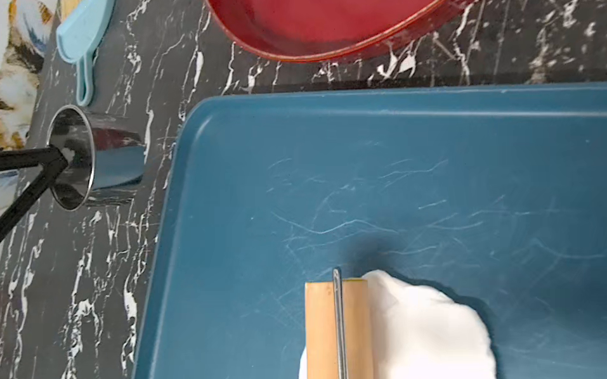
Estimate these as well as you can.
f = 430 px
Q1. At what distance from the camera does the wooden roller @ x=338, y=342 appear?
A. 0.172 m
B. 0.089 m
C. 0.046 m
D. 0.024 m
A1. A. 0.172 m

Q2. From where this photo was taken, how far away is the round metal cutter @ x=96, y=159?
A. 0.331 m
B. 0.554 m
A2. A. 0.331 m

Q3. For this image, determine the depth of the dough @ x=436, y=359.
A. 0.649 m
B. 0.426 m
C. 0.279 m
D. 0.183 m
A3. D. 0.183 m

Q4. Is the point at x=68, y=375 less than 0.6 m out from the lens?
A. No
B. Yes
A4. B. Yes

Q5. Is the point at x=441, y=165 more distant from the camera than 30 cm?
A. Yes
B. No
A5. B. No

